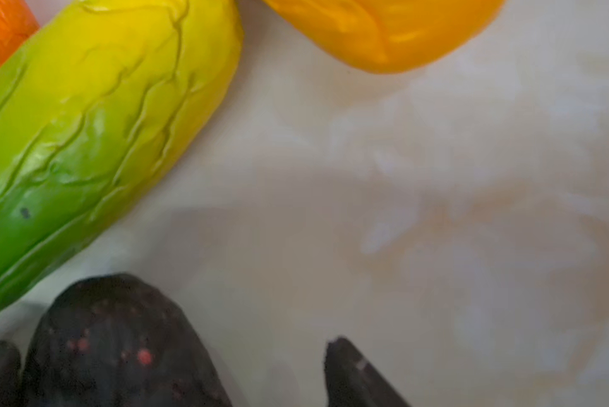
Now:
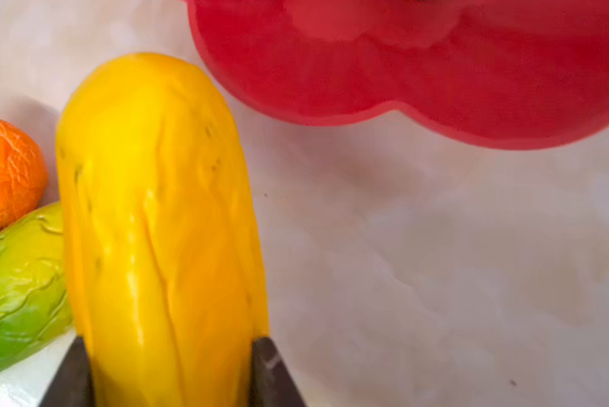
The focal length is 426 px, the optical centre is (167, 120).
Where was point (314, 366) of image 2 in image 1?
[520, 144]
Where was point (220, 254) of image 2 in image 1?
moved
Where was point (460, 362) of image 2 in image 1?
out of view
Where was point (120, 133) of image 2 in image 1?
moved
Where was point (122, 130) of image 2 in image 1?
moved
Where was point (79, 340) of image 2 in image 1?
moved
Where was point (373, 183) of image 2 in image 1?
out of view
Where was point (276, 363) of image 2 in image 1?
on the gripper
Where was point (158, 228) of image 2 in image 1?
moved
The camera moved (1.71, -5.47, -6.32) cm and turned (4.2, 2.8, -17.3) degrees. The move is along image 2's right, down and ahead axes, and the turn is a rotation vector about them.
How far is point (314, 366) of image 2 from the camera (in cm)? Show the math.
Match in image 1: (520, 144)
Lens distortion: small, but non-square pixels can throw off triangulation
Depth: about 17.3 cm
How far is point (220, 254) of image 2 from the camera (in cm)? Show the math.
Match in image 1: it moved, so can't triangulate
Depth: about 8.3 cm
